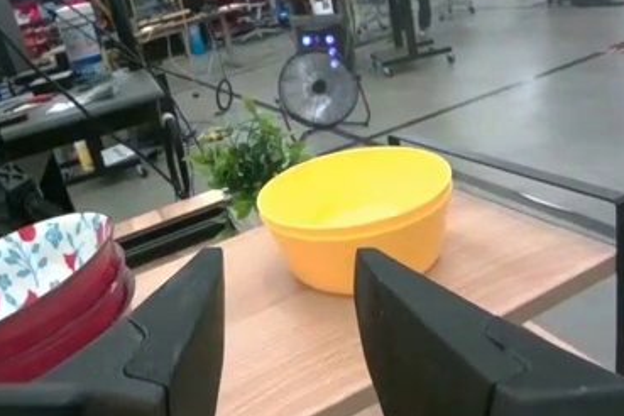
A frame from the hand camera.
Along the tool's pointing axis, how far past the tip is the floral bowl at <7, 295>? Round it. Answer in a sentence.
Depth-wise, along the approach, the floral bowl at <7, 295> lies in front of the fingers by 7 inches.
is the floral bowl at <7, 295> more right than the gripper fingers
No.
